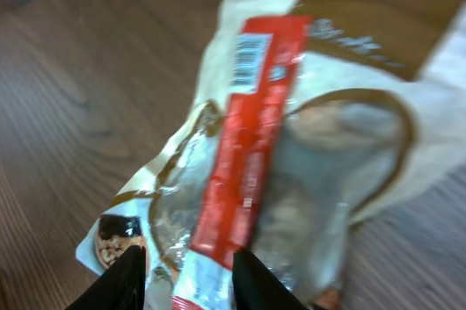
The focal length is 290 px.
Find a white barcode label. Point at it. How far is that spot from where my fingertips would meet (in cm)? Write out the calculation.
Where the fingertips would meet: at (191, 261), depth ≈ 9.5 cm
White barcode label: at (251, 47), depth ≈ 14.4 cm
Forward = object depth - fingertip depth = 14.4 - 9.5 = 4.9 cm
Right of the fingertips ≈ 3.1 cm
Down from the fingertips ≈ -9.0 cm
Straight-line distance = √(forward² + right² + down²) = √(4.9² + 3.1² + (-9.0)²) = 10.7 cm
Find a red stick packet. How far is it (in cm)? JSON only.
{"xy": [271, 39], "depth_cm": 14.1}
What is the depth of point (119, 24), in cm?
23.4
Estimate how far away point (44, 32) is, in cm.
27.8
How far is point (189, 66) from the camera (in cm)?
19.9
